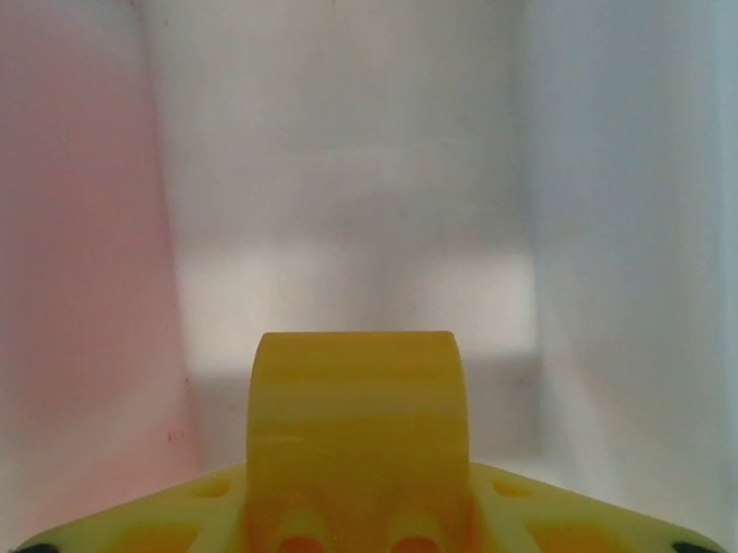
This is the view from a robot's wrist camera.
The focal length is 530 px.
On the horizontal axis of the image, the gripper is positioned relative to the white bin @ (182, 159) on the right.
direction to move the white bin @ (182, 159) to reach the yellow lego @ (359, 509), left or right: right
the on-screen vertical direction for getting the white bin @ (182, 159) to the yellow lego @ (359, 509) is down
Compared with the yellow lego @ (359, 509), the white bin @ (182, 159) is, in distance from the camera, farther.
